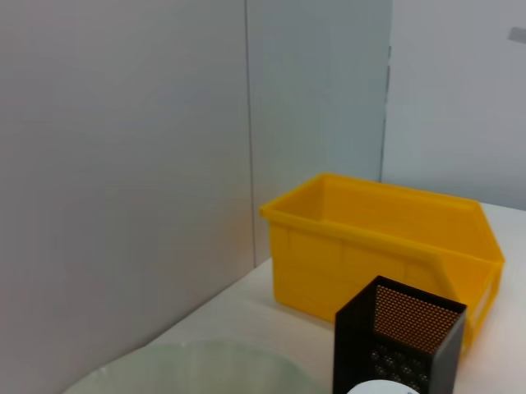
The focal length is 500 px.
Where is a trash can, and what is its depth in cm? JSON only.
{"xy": [386, 247], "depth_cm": 45.1}
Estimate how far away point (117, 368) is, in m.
0.398
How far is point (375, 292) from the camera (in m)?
0.408
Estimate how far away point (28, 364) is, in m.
0.403
